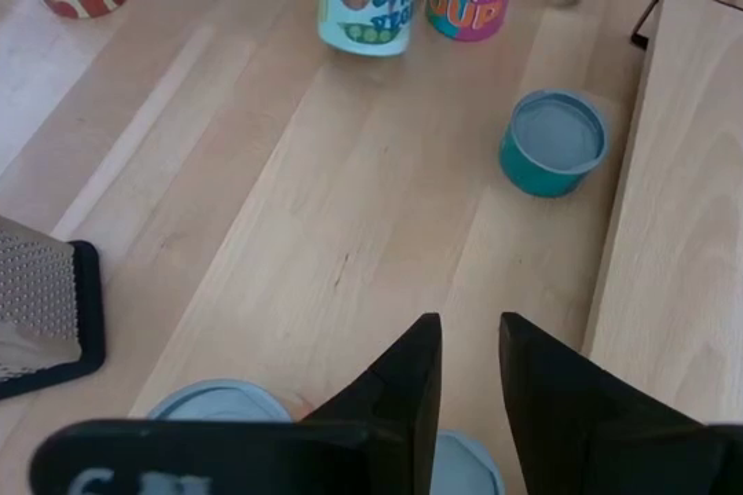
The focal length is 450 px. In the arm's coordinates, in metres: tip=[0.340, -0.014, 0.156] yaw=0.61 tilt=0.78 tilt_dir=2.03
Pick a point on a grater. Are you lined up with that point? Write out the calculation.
Grater: at (41, 279)
Going straight down, the gripper lands at: (404, 397)
Offset right in the image ≈ -0.184 m
Offset up in the image ≈ 0.048 m
Image right, in the arm's axes = (cos(yaw), sin(yaw)) = (cos(0.61), sin(0.61)) = (0.820, 0.573)
Image up, in the arm's axes = (-sin(yaw), cos(yaw)) = (-0.573, 0.820)
Move = offset right · image right + offset up · image up = -0.184 · (0.820, 0.573) + 0.048 · (-0.573, 0.820) = (-0.178, -0.066) m
New position = tip + move = (0.340, -0.014) + (-0.178, -0.066) = (0.162, -0.080) m
Distance to move = √((-0.178)² + (-0.066)²) = 0.190 m
Lined up (within 0.02 m)? 0.190 ≥ 0.02, so no
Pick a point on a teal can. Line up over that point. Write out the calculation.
Teal can: at (555, 142)
Going straight down, the gripper lands at: (404, 397)
Offset right in the image ≈ 0.090 m
Offset up in the image ≈ 0.154 m
Image right, in the arm's axes = (cos(yaw), sin(yaw)) = (cos(0.61), sin(0.61)) = (0.820, 0.573)
Image up, in the arm's axes = (-sin(yaw), cos(yaw)) = (-0.573, 0.820)
Move = offset right · image right + offset up · image up = 0.090 · (0.820, 0.573) + 0.154 · (-0.573, 0.820) = (-0.014, 0.178) m
New position = tip + move = (0.340, -0.014) + (-0.014, 0.178) = (0.326, 0.164) m
Distance to move = √((-0.014)² + 0.178²) = 0.179 m
Lined up before the move (within 0.02 m)? 0.179 ≥ 0.02, so no
